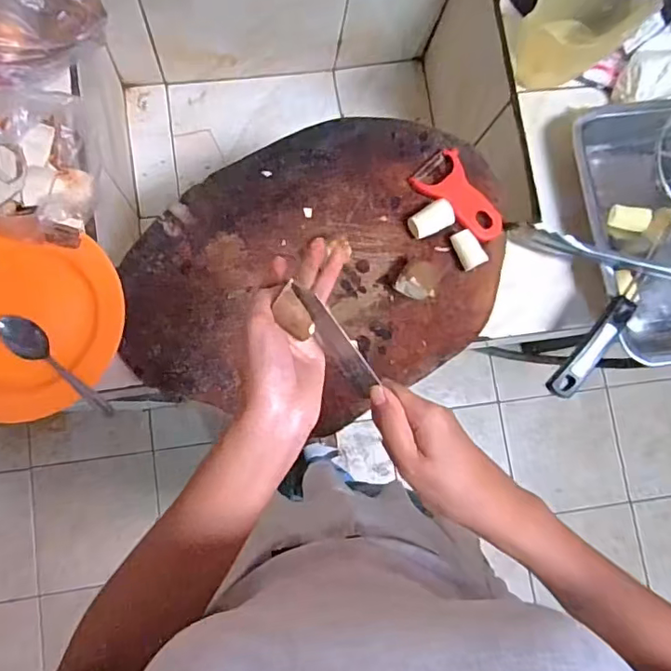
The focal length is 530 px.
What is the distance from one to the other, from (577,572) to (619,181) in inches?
19.61

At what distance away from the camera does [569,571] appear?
0.35 metres

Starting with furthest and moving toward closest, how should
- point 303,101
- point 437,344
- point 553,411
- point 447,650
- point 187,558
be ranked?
1. point 553,411
2. point 303,101
3. point 437,344
4. point 187,558
5. point 447,650

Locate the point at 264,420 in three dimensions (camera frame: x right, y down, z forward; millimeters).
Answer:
(-45, 53, 332)

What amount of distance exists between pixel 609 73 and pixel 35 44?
668mm

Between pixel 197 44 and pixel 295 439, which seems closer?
pixel 295 439

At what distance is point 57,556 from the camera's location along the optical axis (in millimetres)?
1203

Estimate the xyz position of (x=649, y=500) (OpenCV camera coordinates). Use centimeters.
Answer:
(78.7, 41.4, 140.7)

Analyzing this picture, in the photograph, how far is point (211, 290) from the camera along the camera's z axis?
0.56 m

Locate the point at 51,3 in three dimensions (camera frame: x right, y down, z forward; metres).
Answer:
(-0.286, -0.335, 0.512)

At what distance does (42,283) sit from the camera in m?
0.55

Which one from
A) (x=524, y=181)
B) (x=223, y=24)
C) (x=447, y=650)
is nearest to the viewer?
(x=447, y=650)

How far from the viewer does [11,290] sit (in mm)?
542

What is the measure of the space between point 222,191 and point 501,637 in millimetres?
498

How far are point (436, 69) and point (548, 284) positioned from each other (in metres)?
0.48

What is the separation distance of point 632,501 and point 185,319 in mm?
1320

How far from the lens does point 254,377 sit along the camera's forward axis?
33.4 cm

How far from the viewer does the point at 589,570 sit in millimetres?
360

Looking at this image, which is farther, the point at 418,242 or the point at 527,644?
the point at 418,242

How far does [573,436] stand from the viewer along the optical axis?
4.638 ft

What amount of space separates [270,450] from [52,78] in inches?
20.84

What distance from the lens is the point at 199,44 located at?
0.83 metres

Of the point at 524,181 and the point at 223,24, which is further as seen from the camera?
the point at 223,24
